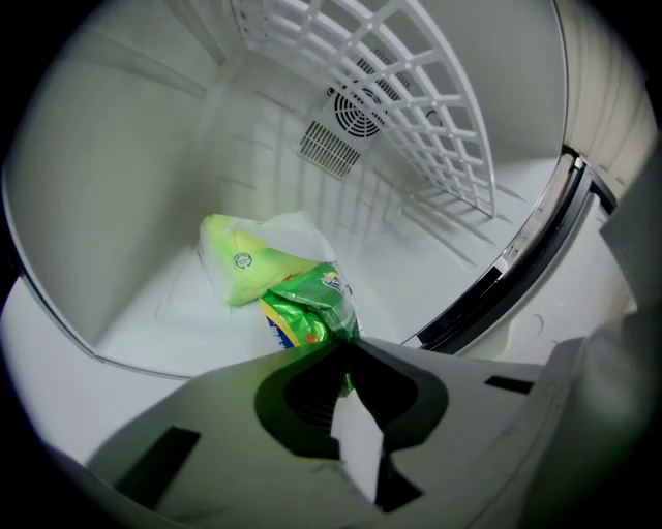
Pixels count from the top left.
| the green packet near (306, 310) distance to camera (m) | 0.10 |
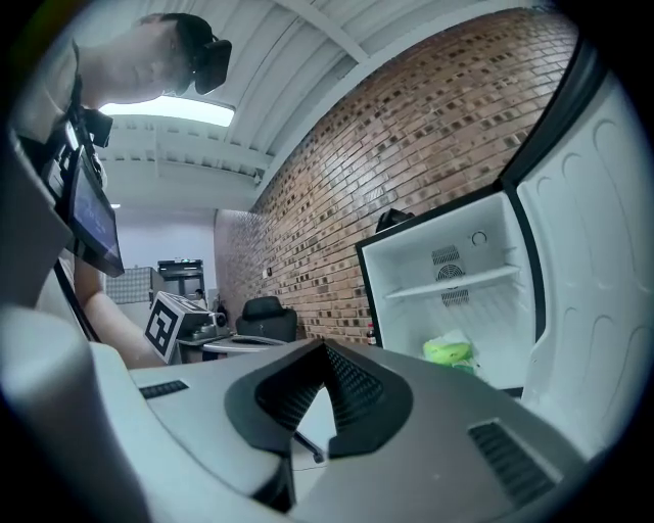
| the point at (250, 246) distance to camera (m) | 2.08 |
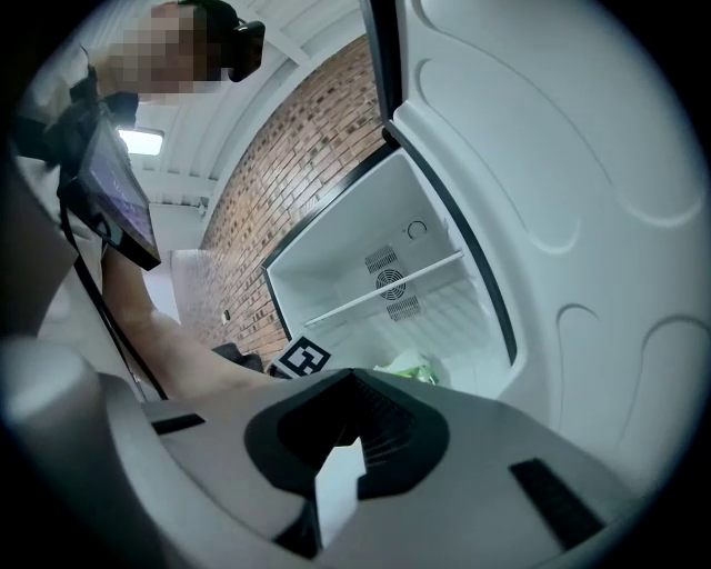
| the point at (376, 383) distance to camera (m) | 0.08 |
